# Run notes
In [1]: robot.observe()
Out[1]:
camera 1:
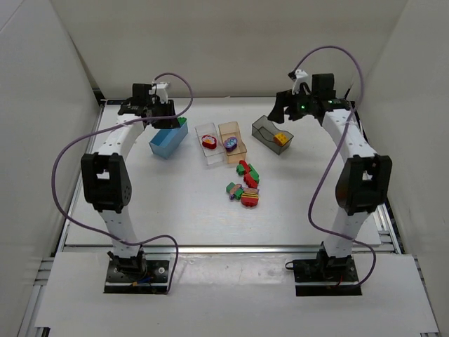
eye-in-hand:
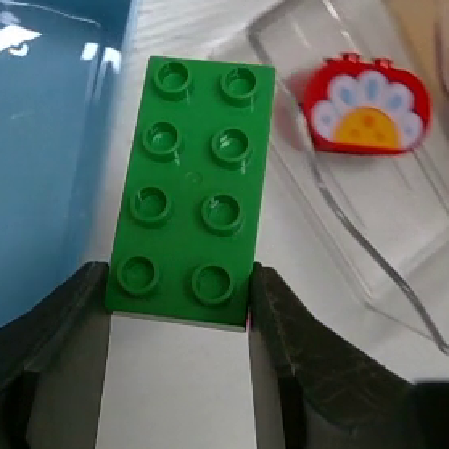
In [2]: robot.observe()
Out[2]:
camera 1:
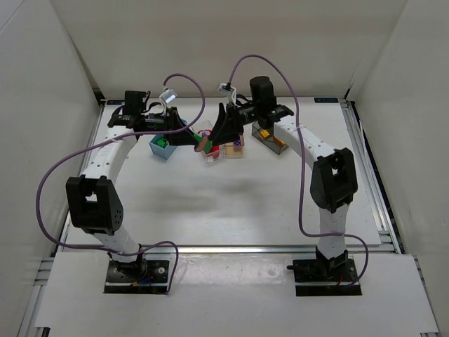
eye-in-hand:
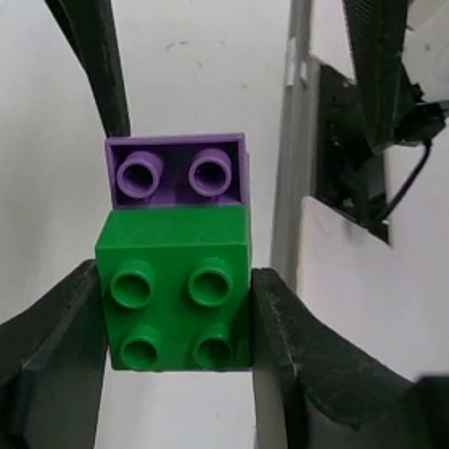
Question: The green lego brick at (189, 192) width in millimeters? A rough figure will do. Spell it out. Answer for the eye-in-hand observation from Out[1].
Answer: Thirty-one millimetres.

